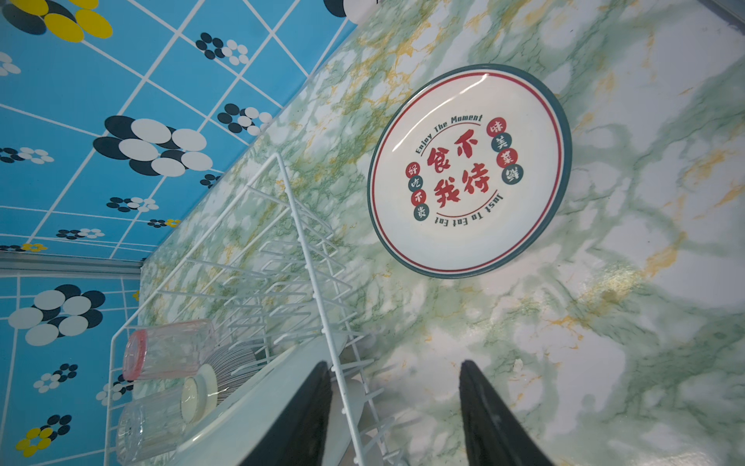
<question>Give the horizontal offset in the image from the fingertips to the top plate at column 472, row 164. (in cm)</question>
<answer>8 cm to the right.</answer>
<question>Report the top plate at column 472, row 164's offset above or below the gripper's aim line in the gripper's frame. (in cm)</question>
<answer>2 cm up.</answer>
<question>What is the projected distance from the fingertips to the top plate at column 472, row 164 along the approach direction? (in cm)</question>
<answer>~19 cm.</answer>
